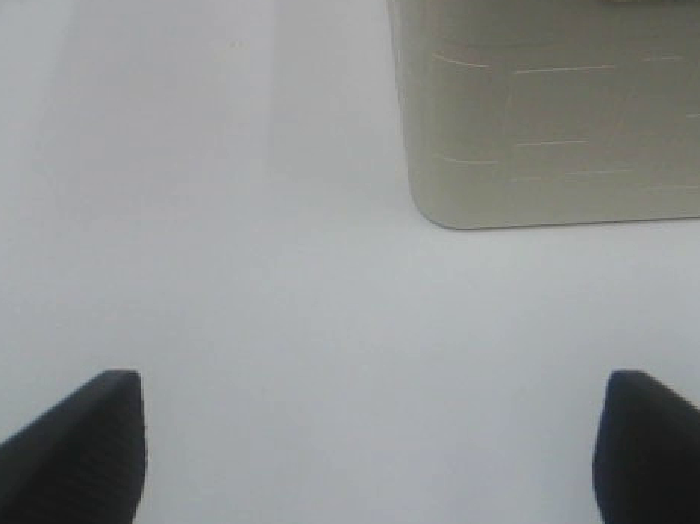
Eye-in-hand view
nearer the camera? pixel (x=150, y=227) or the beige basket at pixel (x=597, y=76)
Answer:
the beige basket at pixel (x=597, y=76)
